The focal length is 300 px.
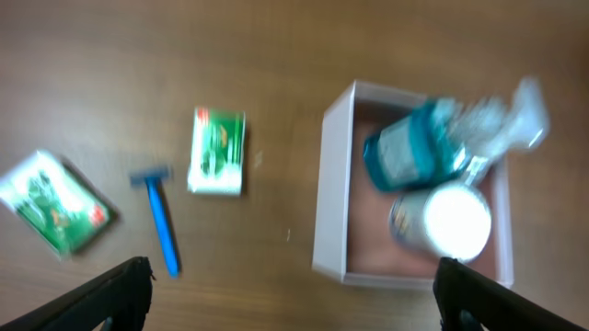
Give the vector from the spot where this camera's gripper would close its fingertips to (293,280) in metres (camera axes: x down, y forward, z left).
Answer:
(0.099, 0.251, 0.001)

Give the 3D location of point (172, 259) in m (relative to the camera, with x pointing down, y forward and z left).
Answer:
(0.097, 0.310, 0.127)

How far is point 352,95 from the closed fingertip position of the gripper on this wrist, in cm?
24.5

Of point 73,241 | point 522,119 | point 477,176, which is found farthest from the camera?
point 477,176

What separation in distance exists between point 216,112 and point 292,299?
23.8cm

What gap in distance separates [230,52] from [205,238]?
0.768 feet

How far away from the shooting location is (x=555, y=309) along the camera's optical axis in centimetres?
42.2

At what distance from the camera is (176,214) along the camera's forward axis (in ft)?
1.09

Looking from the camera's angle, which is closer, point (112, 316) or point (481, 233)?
point (112, 316)

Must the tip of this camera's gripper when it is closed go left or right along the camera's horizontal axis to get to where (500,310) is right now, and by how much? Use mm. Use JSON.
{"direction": "right", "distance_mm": 47}

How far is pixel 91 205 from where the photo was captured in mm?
292

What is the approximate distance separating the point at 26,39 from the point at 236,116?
0.816 ft

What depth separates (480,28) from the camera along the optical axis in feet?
1.64

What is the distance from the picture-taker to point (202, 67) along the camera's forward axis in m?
0.37

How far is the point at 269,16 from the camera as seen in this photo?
0.41 meters

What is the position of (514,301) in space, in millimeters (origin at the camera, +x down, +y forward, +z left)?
(30, 65, -48)

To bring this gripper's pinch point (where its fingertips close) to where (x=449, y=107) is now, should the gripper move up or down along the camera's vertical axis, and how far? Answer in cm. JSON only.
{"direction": "up", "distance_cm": 8.9}

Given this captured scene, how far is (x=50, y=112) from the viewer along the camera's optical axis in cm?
32.2

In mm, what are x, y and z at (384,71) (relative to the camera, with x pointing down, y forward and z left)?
(-139, 436, -131)

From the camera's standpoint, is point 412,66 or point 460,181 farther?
point 412,66

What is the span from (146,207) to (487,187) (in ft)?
1.28

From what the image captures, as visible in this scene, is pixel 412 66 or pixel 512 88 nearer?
pixel 412 66

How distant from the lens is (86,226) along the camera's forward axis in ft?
0.94

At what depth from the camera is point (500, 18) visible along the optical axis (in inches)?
20.29

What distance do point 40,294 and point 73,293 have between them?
309mm

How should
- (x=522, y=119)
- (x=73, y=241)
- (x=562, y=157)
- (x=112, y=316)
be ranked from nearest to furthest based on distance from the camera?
(x=112, y=316) → (x=522, y=119) → (x=73, y=241) → (x=562, y=157)

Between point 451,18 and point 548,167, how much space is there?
288mm
